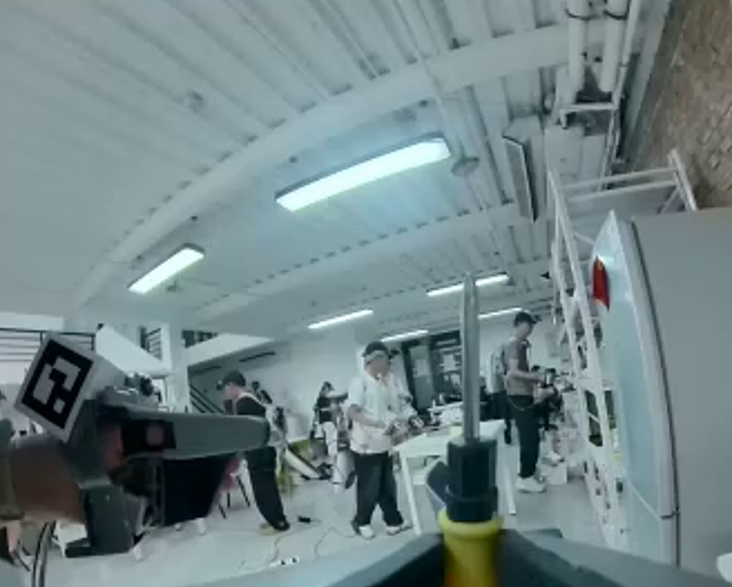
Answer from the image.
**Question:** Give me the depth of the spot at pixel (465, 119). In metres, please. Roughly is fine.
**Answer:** 2.28 m.

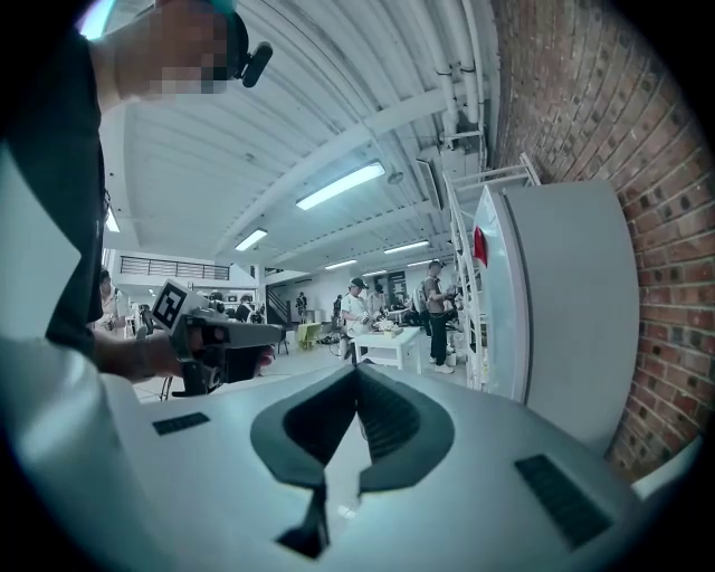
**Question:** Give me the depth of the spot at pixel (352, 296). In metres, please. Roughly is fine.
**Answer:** 2.44 m.

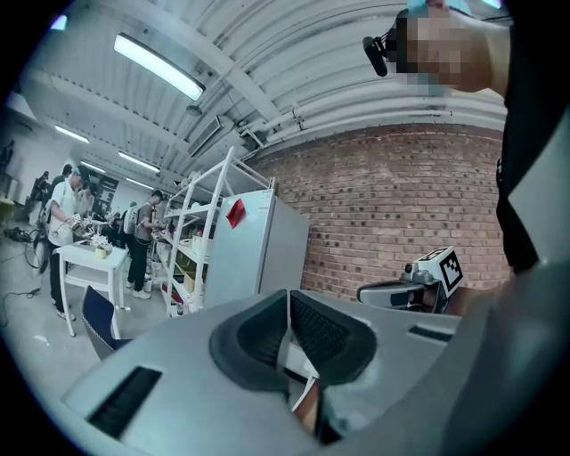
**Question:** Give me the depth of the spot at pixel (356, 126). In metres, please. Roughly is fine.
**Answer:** 1.15 m.

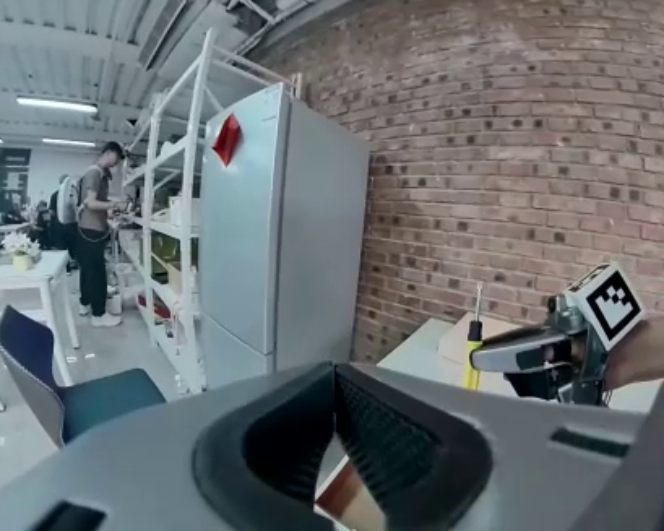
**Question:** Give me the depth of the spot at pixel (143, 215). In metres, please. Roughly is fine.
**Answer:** 1.57 m.

